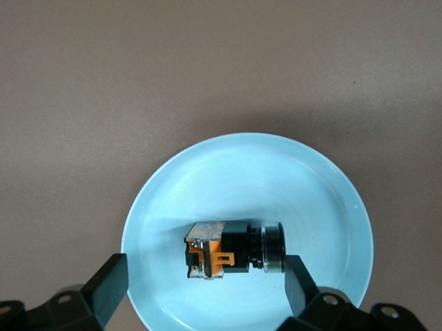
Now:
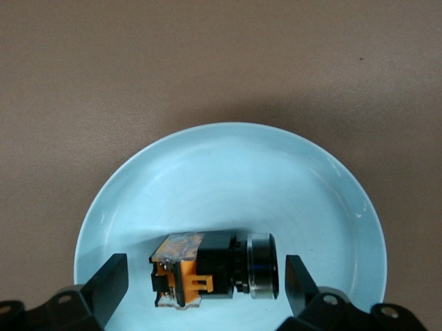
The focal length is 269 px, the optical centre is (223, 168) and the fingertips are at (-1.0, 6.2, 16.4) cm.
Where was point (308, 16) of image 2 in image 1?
[311, 47]
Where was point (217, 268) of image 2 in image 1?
[237, 247]
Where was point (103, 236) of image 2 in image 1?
[143, 223]
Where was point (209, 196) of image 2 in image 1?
[229, 191]
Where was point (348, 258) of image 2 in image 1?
[342, 247]
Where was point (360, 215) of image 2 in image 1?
[352, 211]
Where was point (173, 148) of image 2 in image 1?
[200, 153]
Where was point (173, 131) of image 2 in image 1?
[200, 139]
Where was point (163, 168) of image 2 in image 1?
[192, 168]
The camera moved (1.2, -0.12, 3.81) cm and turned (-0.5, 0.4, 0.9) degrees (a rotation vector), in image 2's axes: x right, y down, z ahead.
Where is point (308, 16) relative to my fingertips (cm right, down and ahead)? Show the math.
Match in image 1: (311, 47)
Lens distortion: small
Corrected for the turn = (311, 47) rotated by (0.5, -0.4, -0.9) degrees = (307, 43)
Shift in y = 43 - 16 = 27 px
Pixels from centre = 43 - 168 = -125 px
Depth = (focal length × move down - pixels from centre × move ahead) / shift = (269 × (-0.12) - (-125) × 3.81) / 27 = (-32.28 - (-476.25)) / 27 = 443.97 / 27 = 16.4 cm
Right of the camera ≈ 5.3 cm
Down from the camera ≈ -9.4 cm
Offset = (right, down, depth) - fingertips = (5.3, -9.4, 16.4) - (-1.0, 6.2, 16.4) = (6.3, -15.6, 0.0) cm
Between the fingers? no
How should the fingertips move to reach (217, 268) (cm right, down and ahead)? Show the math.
Match in image 1: (237, 247)
Lens distortion: small
Corrected for the turn = (237, 247) rotated by (0.5, -0.4, -0.9) degrees = (236, 244)
Shift in y = 244 - 268 = -24 px
Pixels from centre = 244 - 168 = 76 px
Depth = (focal length × move down - pixels from centre × move ahead) / shift = (269 × (-0.12) - 76 × 3.81) / (-24) = (-32.28 - 289.56) / (-24) = -321.84 / (-24) = 13.4 cm
Right of the camera = (x - centre x) × depth / focal length = (217 - 223) × 13.4 / 269 = -0.3 cm
Down from the camera = (y - centre y) × depth / focal length = (268 - 168) × 13.4 / 269 = 5.0 cm
Offset = (right, down, depth) - fingertips = (-0.3, 5.0, 13.4) - (-1.0, 6.2, 16.4) = (0.7, -1.2, -3.0) cm
Between the fingers? maybe
